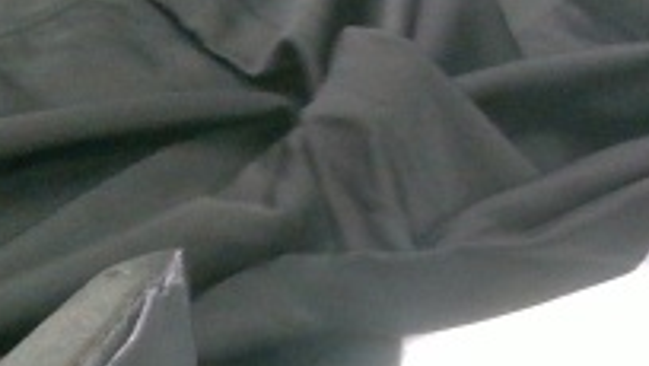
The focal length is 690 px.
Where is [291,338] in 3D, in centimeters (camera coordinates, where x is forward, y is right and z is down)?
(13.9, -0.7, 3.2)

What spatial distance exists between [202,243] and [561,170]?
92 mm

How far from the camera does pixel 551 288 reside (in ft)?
0.52

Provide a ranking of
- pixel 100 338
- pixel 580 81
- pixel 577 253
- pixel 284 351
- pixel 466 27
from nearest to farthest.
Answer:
1. pixel 100 338
2. pixel 284 351
3. pixel 577 253
4. pixel 580 81
5. pixel 466 27

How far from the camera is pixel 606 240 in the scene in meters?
0.16

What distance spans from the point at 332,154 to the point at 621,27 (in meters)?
0.11

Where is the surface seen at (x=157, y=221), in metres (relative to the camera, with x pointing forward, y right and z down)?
(0.153, -0.036, 0.009)

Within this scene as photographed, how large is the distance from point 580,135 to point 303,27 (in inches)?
3.22

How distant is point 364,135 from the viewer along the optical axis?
0.17 m

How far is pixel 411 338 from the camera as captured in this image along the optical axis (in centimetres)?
15.0

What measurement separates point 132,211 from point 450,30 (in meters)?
0.11

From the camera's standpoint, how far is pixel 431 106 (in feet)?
0.56

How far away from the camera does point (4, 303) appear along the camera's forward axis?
0.13 meters

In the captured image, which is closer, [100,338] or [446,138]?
[100,338]

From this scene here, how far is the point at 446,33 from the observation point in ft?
0.68

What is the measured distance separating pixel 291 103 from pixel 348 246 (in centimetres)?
4.8

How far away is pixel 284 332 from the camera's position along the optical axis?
13.8cm

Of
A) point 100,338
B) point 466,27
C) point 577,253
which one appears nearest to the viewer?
point 100,338

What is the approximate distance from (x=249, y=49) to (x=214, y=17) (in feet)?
0.05

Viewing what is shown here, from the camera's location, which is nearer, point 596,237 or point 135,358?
point 135,358

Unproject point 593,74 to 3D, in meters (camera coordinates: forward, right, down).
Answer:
(0.184, 0.073, -0.029)

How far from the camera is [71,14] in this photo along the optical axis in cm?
20.6
